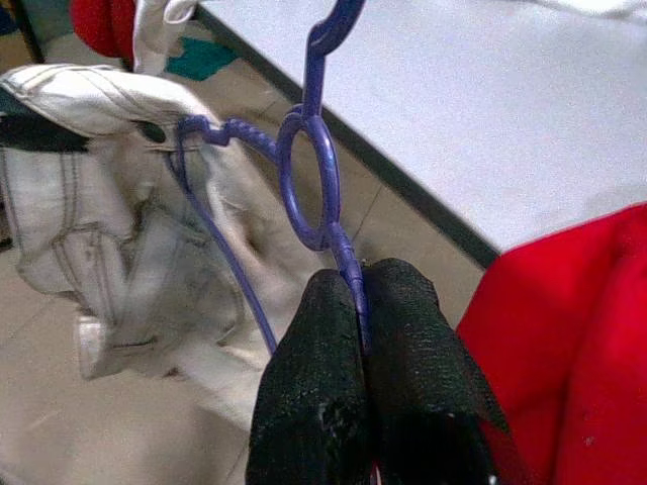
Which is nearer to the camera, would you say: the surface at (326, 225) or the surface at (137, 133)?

The surface at (326, 225).

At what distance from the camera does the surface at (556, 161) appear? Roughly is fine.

23 centimetres.

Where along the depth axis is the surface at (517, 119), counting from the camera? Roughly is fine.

26 centimetres.

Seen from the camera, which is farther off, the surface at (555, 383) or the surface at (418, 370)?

The surface at (555, 383).

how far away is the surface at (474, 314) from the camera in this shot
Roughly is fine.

18 centimetres.

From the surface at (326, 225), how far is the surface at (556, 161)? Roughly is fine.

19 centimetres.

